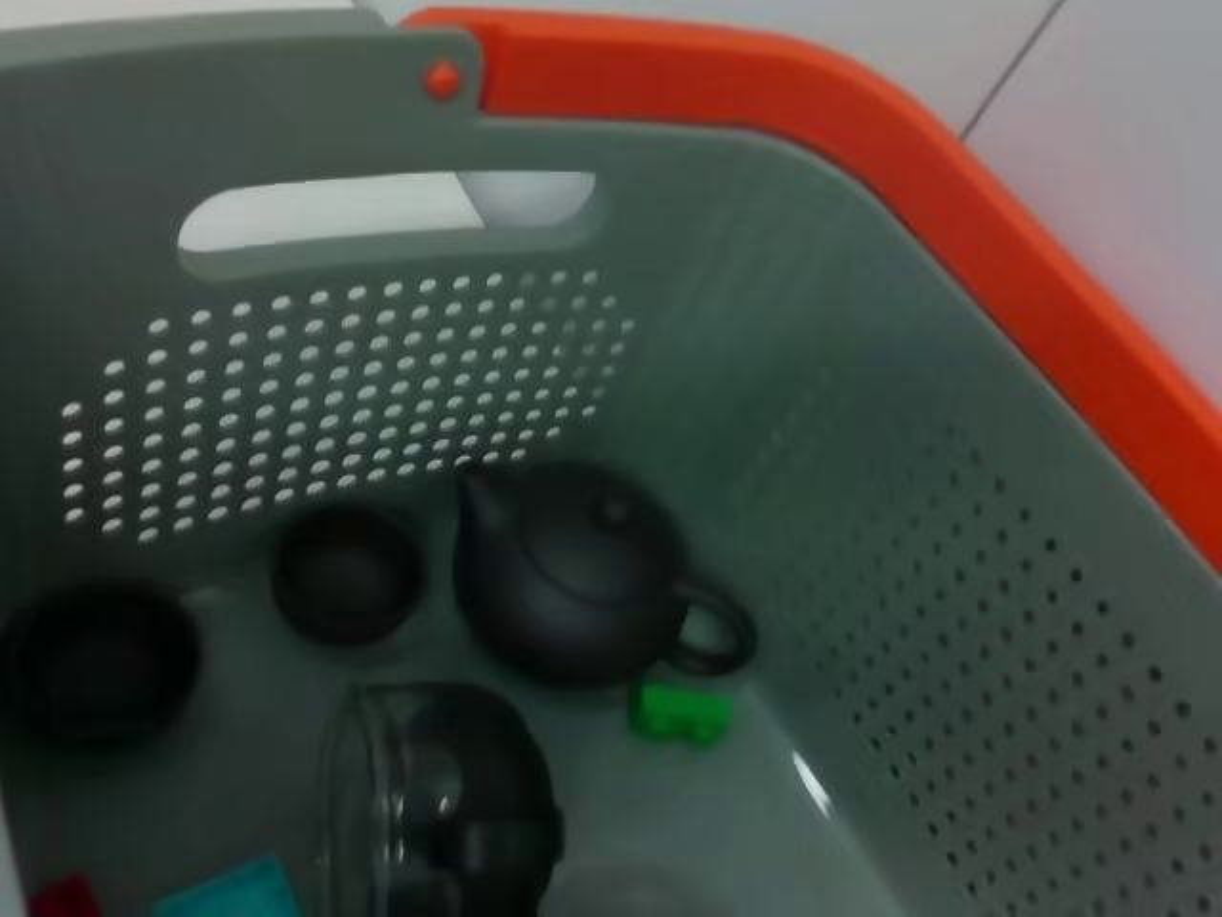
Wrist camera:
Can you tell how far the bin near (917,574) is from the camera? Answer in cm. No need to be exact. Reply in plain English.
It's 34 cm away.
Need the green block near (682,711)'s length. Answer in cm. No need to be exact. Reply in plain English.
close to 4 cm
Now find how far the dark teapot near (573,574) is from the small dark teacup near (346,570). Answer in cm. No need to be exact. Reply in plain English.
roughly 7 cm
